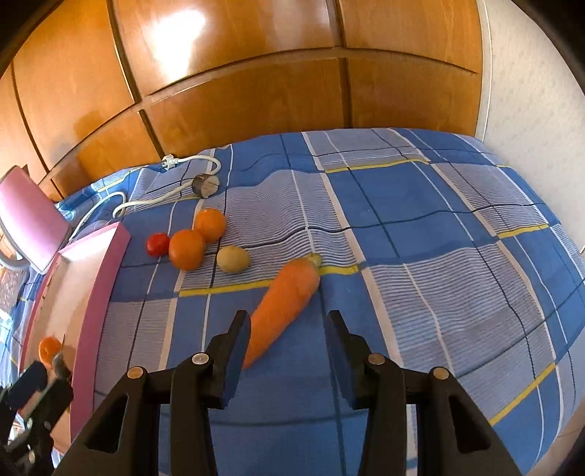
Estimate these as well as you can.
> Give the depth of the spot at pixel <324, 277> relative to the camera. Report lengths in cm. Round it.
17
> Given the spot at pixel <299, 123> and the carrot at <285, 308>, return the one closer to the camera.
carrot at <285, 308>
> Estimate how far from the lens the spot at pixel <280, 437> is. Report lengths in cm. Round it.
10
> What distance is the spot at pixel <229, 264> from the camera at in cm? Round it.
19
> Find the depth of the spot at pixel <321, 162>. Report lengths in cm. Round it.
29
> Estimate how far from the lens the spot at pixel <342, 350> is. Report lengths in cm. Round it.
8
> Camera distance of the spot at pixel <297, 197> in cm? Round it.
24
